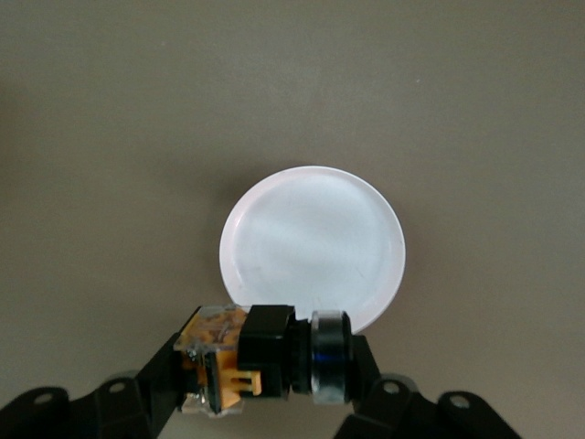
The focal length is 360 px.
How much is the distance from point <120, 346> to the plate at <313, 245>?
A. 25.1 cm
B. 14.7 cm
A
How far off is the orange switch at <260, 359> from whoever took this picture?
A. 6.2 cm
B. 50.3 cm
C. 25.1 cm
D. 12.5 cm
D
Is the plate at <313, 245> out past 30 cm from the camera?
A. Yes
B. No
A
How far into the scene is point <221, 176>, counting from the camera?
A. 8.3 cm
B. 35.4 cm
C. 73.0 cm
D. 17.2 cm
B
